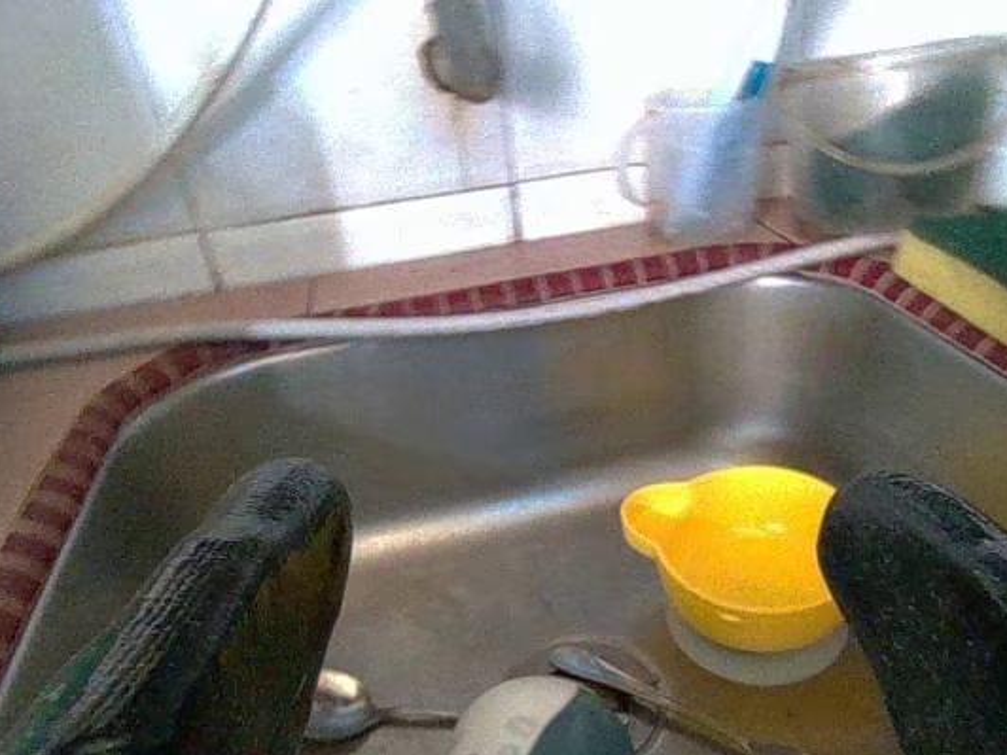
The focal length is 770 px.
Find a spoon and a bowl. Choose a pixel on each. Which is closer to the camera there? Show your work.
Spoon: pixel (347, 714), depth: about 36.6 cm
Bowl: pixel (729, 534), depth: about 41.6 cm
Depths: 36.6 < 41.6
Closer: spoon
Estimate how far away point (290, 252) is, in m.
0.457
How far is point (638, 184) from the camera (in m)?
0.471
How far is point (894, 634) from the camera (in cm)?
8.6
